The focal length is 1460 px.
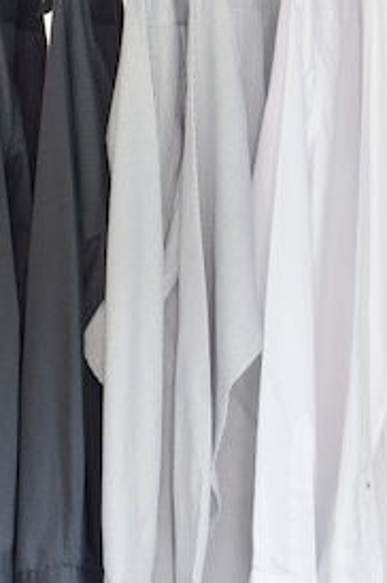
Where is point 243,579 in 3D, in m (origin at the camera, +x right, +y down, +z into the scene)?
(0.05, 0.31, 1.56)

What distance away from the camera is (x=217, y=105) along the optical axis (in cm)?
155

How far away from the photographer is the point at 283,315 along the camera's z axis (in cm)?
150

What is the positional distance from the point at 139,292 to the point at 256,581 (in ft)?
1.04

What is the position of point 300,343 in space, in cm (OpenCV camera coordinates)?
(11, 5, 150)

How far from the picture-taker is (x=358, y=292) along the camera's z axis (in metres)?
1.52

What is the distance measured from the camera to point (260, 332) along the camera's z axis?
1.51m

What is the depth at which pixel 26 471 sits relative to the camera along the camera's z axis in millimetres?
1472

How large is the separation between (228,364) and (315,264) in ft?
0.53

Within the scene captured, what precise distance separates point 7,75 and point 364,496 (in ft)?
1.92

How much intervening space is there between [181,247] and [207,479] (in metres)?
0.24

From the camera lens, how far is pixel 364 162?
1526mm

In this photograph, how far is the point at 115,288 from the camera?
1.48 metres

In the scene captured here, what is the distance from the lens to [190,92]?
155cm

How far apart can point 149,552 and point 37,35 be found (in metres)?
0.61

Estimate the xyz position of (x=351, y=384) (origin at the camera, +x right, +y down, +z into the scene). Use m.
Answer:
(0.16, 0.10, 1.51)

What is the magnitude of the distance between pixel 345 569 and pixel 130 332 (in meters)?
0.33

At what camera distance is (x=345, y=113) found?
1598 mm
